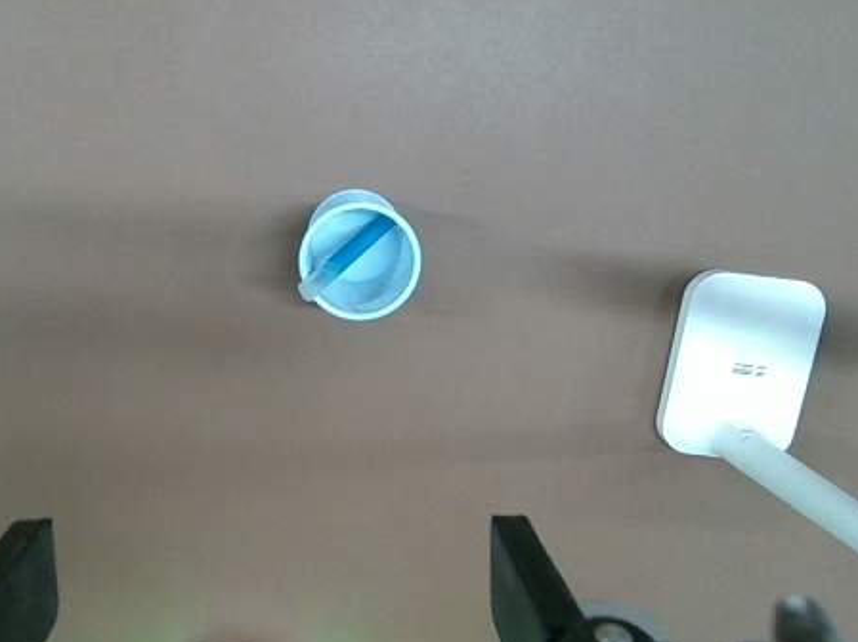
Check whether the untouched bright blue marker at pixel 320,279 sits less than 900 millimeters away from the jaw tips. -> yep
